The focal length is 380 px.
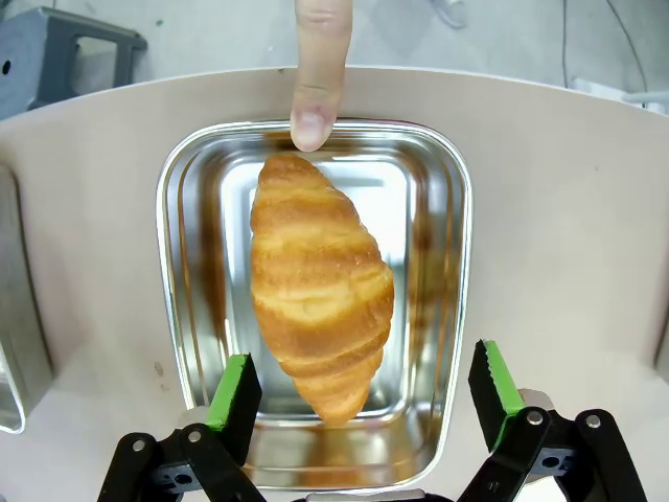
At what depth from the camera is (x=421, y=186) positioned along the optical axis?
18.7 cm

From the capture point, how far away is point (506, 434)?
8.7 cm

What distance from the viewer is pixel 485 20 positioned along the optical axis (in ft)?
3.179

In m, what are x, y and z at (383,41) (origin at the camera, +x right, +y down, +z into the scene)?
(0.144, -0.638, 0.995)

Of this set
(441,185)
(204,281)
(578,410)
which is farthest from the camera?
(578,410)

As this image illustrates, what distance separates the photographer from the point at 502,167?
7.69 inches

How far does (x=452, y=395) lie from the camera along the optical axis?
16.6cm

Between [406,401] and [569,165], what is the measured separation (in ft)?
0.580

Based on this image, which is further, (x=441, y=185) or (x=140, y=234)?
(x=140, y=234)

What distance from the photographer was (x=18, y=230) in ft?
0.619

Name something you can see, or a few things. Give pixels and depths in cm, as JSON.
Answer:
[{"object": "container", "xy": [451, 263], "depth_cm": 16.1}]

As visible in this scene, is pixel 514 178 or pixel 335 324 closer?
pixel 335 324

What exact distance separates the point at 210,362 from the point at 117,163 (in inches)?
4.88

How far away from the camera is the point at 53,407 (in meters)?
0.232

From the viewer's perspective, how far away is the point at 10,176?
0.180 meters

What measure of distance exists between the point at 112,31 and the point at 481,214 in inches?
42.97

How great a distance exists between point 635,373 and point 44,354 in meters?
0.469

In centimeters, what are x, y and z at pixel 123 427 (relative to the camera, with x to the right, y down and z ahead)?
(-15.9, 12.9, 23.5)
